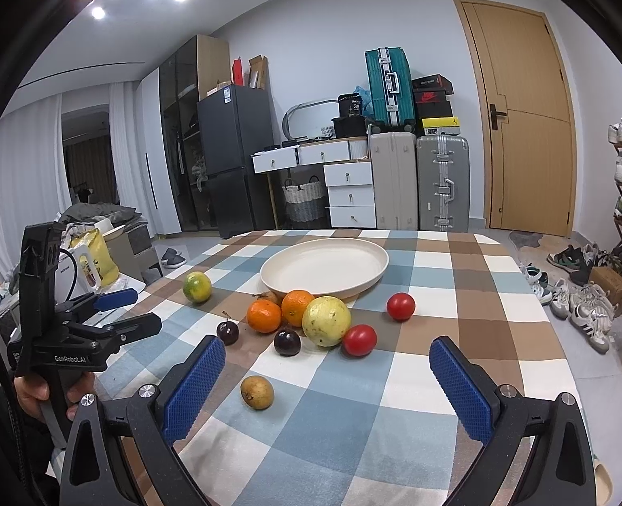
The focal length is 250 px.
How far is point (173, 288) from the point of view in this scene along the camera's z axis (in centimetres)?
51.2

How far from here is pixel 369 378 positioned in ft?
0.75

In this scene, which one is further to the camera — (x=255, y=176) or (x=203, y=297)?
(x=255, y=176)

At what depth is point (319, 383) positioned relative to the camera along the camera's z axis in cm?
23.2

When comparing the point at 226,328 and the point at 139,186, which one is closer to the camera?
the point at 226,328

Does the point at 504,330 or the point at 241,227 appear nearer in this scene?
the point at 504,330

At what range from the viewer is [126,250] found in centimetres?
129.8

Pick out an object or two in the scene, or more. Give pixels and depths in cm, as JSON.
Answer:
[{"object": "cream plate", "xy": [324, 269], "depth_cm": 47.9}, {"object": "yellow guava", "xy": [327, 320], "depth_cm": 25.9}, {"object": "green-yellow fruit", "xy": [197, 287], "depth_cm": 40.6}]

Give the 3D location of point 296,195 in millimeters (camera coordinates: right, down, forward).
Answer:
(-139, -519, 2221)

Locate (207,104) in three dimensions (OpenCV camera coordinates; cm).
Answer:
(-112.8, -159.5, 215.3)

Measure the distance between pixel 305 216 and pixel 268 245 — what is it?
1648mm

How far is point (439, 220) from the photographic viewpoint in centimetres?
171.0

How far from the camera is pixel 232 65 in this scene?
2210mm

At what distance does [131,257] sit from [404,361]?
170.5cm

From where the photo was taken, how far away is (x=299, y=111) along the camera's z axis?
7.541 feet

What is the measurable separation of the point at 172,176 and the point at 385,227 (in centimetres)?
293.5

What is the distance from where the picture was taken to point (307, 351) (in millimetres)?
281

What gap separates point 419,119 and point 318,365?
2004 millimetres
